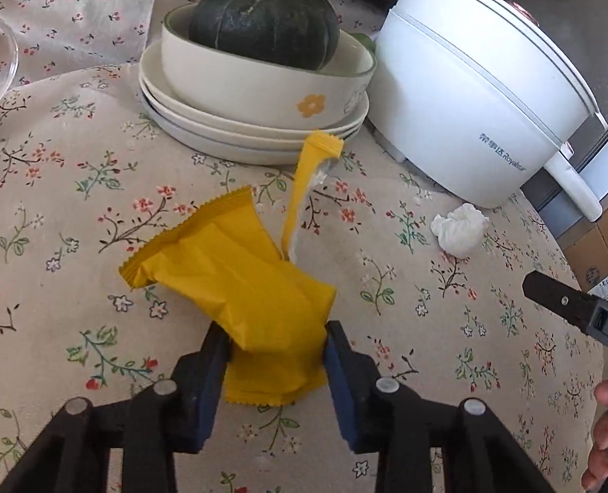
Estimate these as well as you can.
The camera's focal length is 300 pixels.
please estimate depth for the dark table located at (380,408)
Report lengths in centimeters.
no dark table in this image
Point to a bowl, then give the depth in centimeters.
(258,88), 14.3 cm
Point to the dark green squash, then give the depth in centimeters.
(263,20), 13.4 cm
Q: distance between point (185,192) and point (43,252) in centimeters?
approximately 9.1 cm
Which is at a greater distance from the camera, point (172,325) or the torn yellow snack wrapper located at (234,280)?
point (172,325)
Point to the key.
not visible
